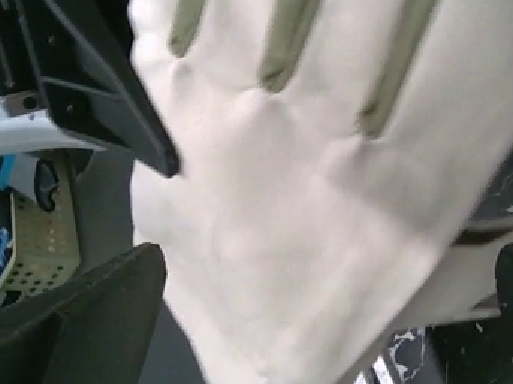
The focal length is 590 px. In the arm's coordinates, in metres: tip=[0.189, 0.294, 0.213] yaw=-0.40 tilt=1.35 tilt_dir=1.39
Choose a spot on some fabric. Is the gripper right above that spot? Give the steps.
Fabric: pixel (361, 3)
Going straight down, the gripper lands at: (418, 279)
Offset right in the image ≈ 0.026 m (measured in the arm's xy plane; from this camera angle, the point appears left of the landing spot)
Offset up in the image ≈ 0.054 m
Image right, in the arm's axes = (cos(yaw), sin(yaw)) = (cos(-0.40), sin(-0.40)) = (0.921, -0.389)
Image up, in the arm's axes = (-sin(yaw), cos(yaw)) = (0.389, 0.921)
Move = offset right * image right + offset up * image up = 0.026 * (0.921, -0.389) + 0.054 * (0.389, 0.921) = (0.045, 0.040) m
Goal = tip + move = (0.189, 0.294) + (0.045, 0.040) = (0.234, 0.334) m
Distance to move = sqrt(0.045^2 + 0.040^2) = 0.060 m
Lined up (within 0.02 m)? 0.060 >= 0.02, so no
